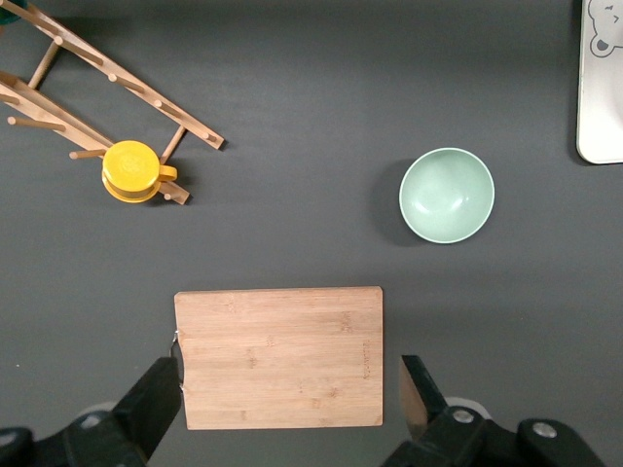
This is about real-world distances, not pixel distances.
- spatial distance the spot at (415, 217) to the spot at (173, 91): 41.1cm
- estimated depth of the spot at (173, 91): 56.7cm
- the spot at (395, 43) z distance from camera: 55.5cm
- sensor-to-spot at (141, 291) distance: 61.3cm
- depth at the spot at (415, 217): 57.0cm
- measured distance the spot at (88, 123) to the spot at (492, 161): 62.4cm
- real distance the spot at (395, 43) to the spot at (141, 291): 55.4cm
- the spot at (492, 161) z-depth: 57.9cm
